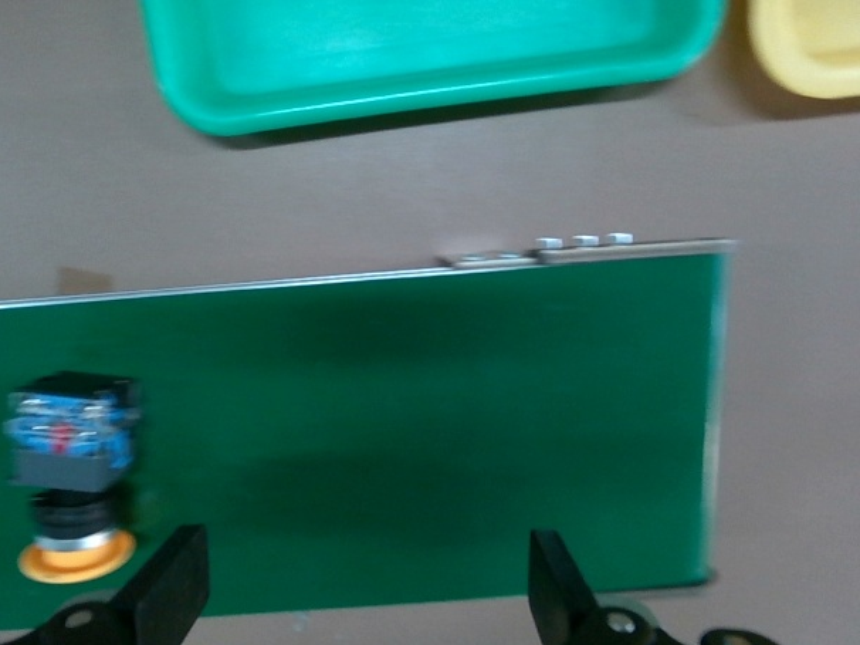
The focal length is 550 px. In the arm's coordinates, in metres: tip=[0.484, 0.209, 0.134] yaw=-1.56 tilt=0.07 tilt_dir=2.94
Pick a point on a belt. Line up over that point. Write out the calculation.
Belt: at (420, 412)
Going straight down, the gripper lands at: (384, 454)
Gap right in the picture ≈ 0.016 m
Gap up in the picture ≈ 0.019 m
Picture right, in the arm's axes = (cos(yaw), sin(yaw)) = (cos(-1.56), sin(-1.56)) = (0.011, -1.000)
Picture up, in the arm's axes = (-sin(yaw), cos(yaw)) = (1.000, 0.011)
Move = gap right × picture right + gap up × picture up = 0.016 × (0.011, -1.000) + 0.019 × (1.000, 0.011) = (0.019, -0.016) m
New position = tip + move = (0.484, 0.209) + (0.019, -0.016) = (0.503, 0.193) m
Length of the move = √(0.019² + (-0.016)²) = 0.025 m
Lined up to begin with (within 0.02 m)? 0.025 ≥ 0.02, so no
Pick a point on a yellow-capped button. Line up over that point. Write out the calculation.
Yellow-capped button: at (73, 476)
Going straight down, the gripper lands at: (384, 454)
Gap right in the picture ≈ -0.121 m
Gap up in the picture ≈ 0.001 m
Picture right, in the arm's axes = (cos(yaw), sin(yaw)) = (cos(-1.56), sin(-1.56)) = (0.011, -1.000)
Picture up, in the arm's axes = (-sin(yaw), cos(yaw)) = (1.000, 0.011)
Move = gap right × picture right + gap up × picture up = -0.121 × (0.011, -1.000) + 0.001 × (1.000, 0.011) = (0.000, 0.121) m
New position = tip + move = (0.484, 0.209) + (0.000, 0.121) = (0.484, 0.330) m
Length of the move = √(0.000² + 0.121²) = 0.121 m
Lined up to begin with (within 0.02 m)? 0.121 ≥ 0.02, so no
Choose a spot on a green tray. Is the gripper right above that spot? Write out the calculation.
Green tray: at (434, 71)
Going straight down, the gripper lands at: (384, 454)
Gap right in the picture ≈ 0.026 m
Gap up in the picture ≈ 0.169 m
Picture right, in the arm's axes = (cos(yaw), sin(yaw)) = (cos(-1.56), sin(-1.56)) = (0.011, -1.000)
Picture up, in the arm's axes = (-sin(yaw), cos(yaw)) = (1.000, 0.011)
Move = gap right × picture right + gap up × picture up = 0.026 × (0.011, -1.000) + 0.169 × (1.000, 0.011) = (0.169, -0.024) m
New position = tip + move = (0.484, 0.209) + (0.169, -0.024) = (0.653, 0.185) m
Length of the move = √(0.169² + (-0.024)²) = 0.171 m
Lined up (within 0.02 m)? 0.171 ≥ 0.02, so no
